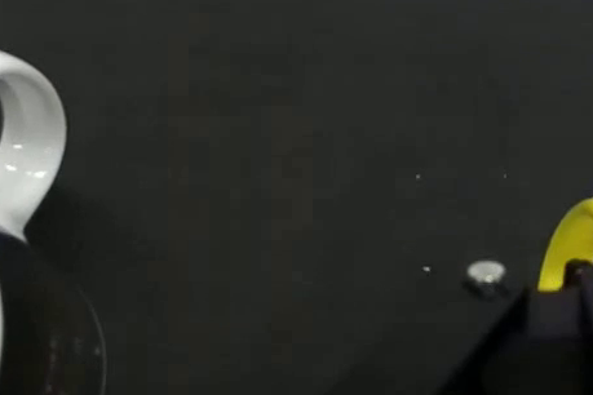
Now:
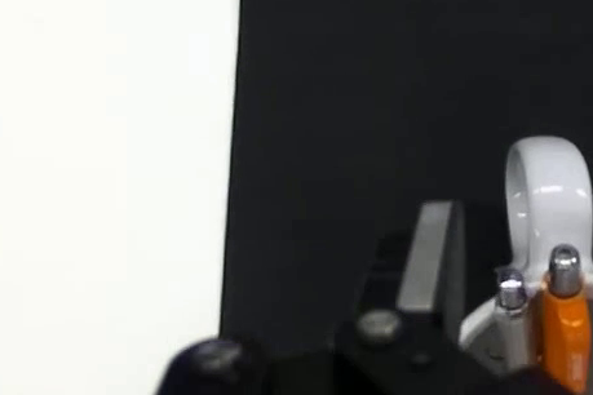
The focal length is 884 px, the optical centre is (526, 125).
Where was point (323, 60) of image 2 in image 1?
out of view
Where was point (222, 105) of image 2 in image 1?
out of view
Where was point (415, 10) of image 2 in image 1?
out of view
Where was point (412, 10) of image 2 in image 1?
out of view
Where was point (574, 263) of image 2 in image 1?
out of view
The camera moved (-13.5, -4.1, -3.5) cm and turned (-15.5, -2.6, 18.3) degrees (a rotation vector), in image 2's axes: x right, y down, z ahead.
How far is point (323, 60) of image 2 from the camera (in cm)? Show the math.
Match in image 1: out of view, so can't triangulate
Depth ≈ 31.2 cm
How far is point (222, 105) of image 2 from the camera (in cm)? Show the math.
Match in image 1: out of view, so can't triangulate
Depth ≈ 30.7 cm
